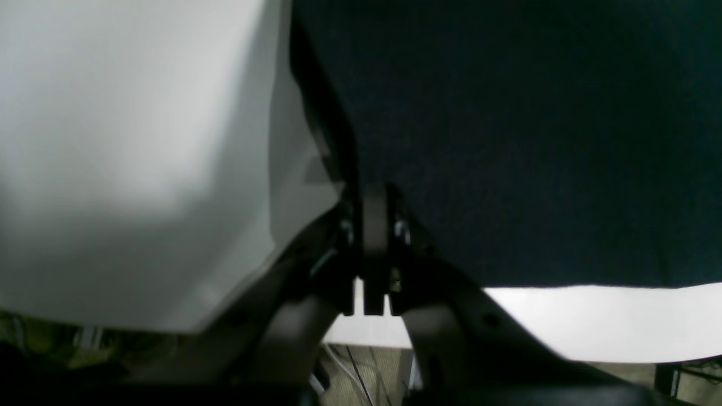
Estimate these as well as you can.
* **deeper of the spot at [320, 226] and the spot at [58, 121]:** The spot at [58, 121]
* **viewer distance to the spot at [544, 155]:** 16 cm
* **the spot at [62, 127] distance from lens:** 14 cm
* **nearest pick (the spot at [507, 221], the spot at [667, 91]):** The spot at [507, 221]
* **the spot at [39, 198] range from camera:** 14 cm
